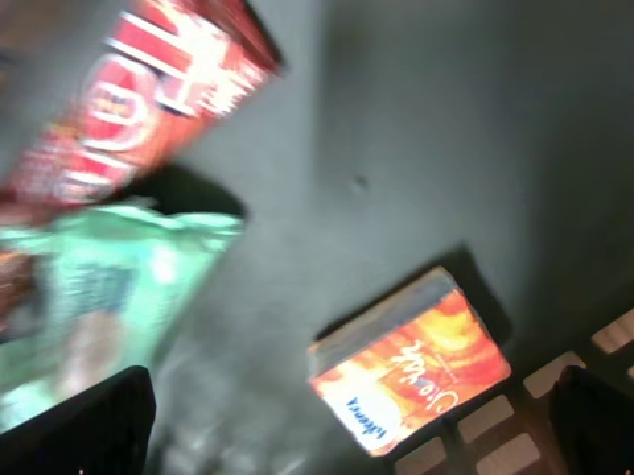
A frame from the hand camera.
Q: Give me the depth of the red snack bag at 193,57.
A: 15.3 cm
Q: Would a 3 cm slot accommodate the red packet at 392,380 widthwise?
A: no
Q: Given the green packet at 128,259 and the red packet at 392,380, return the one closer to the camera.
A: the green packet
